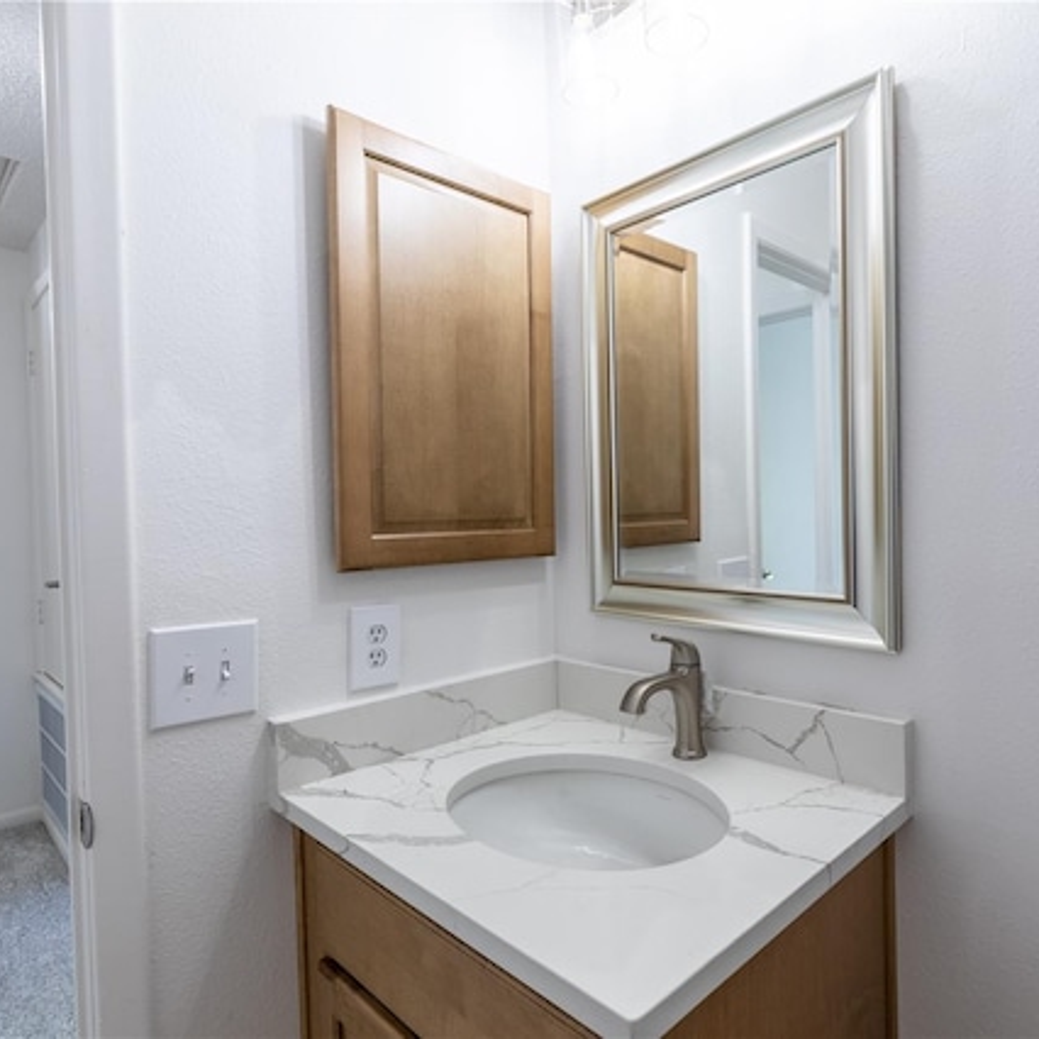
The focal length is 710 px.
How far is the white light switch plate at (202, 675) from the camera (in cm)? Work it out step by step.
Opposite edges: (147, 675), (258, 675)
True size ≈ 14.4 cm
Size in the image = 258 - 147 = 111 px
Depth = focal length × true size / size in the image = 710 × 14.4 / 111 = 92.1 cm
